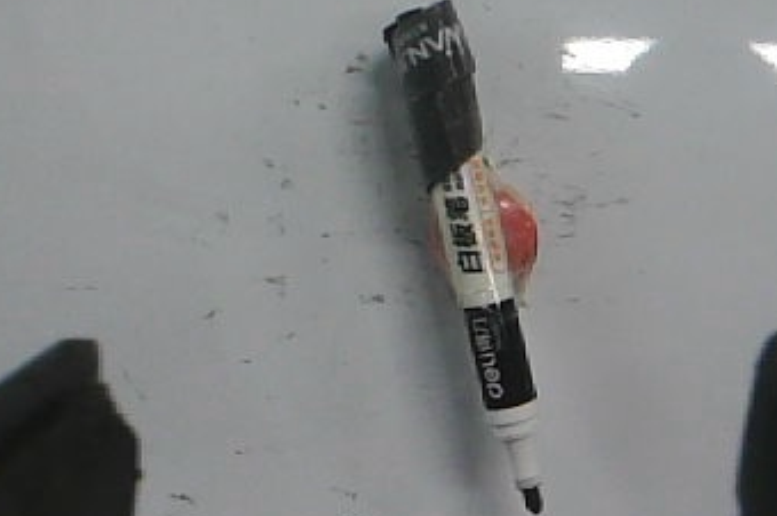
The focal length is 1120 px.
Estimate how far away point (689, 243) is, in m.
0.319
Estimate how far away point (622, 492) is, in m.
0.324
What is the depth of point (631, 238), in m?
0.319
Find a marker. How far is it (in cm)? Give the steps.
Position in the image: (428, 46)
Edges: (418, 9), (532, 433)
Size in pixels = √((532 - 418)² + (433 - 9)²) = 439 px
Physical size ≈ 11.5 cm
Distance from the camera = focal length · physical size / size in pixels = 1120 · 11.5 / 439 = 29.3 cm
